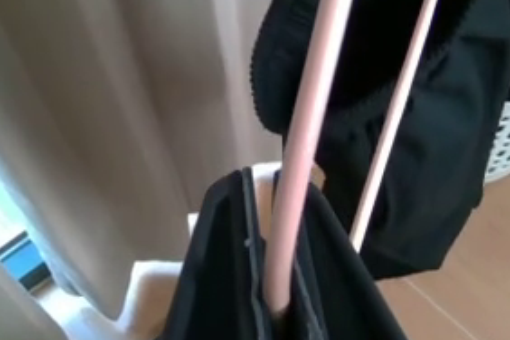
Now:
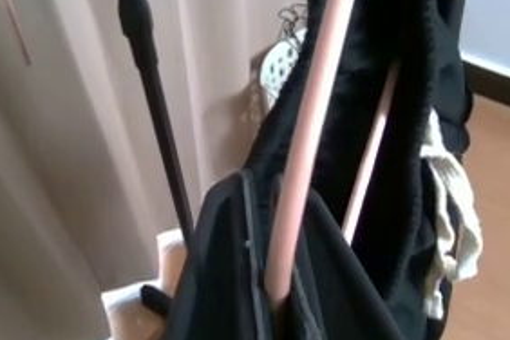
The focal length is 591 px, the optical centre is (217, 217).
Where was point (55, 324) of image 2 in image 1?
[138, 235]
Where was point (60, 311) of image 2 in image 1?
[146, 224]
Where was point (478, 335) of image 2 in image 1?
out of view
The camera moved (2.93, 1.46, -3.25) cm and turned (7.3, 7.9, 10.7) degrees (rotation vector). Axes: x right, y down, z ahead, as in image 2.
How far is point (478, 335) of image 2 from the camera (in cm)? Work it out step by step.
Same point in image 1: out of view, so can't triangulate
Depth ≈ 120.2 cm
